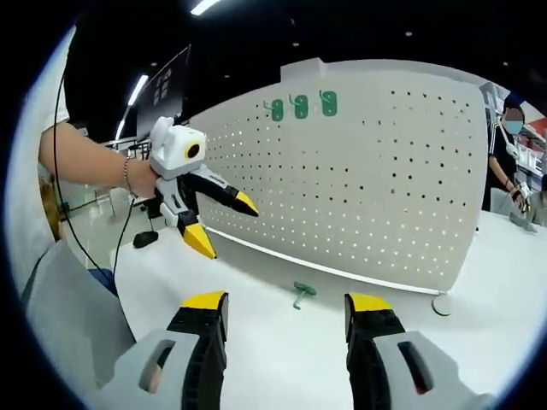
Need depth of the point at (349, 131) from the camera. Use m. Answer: Its depth is about 0.250 metres.
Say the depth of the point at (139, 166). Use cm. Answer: That's 21.3 centimetres.
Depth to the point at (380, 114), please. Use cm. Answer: The point at (380, 114) sits about 21.3 centimetres away.
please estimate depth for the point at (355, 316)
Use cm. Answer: It's roughly 7.5 centimetres from the lens.
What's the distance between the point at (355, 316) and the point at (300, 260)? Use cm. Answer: Around 31.2 centimetres, point to point.
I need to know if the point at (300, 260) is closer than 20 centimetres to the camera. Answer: Nope.
